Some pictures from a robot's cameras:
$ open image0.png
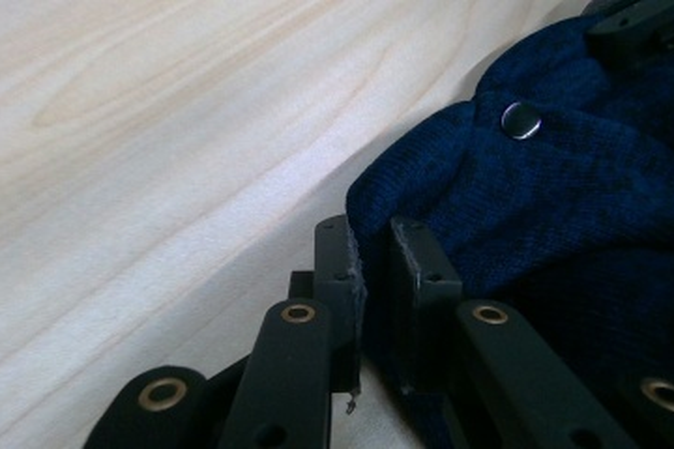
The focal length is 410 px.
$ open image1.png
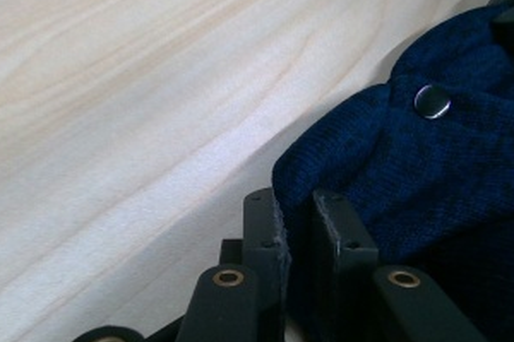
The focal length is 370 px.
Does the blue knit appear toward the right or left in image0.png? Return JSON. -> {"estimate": "right"}
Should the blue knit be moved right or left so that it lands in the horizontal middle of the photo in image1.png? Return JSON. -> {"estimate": "left"}
